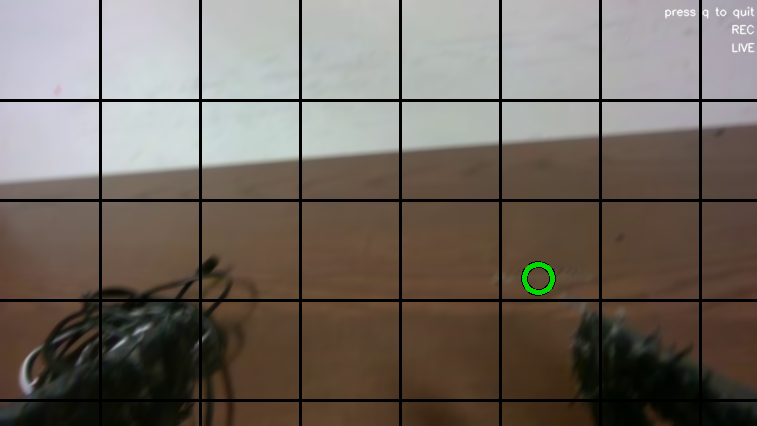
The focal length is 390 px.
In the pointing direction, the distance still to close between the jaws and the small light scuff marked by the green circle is 20.4 cm.
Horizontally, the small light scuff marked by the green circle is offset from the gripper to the right.
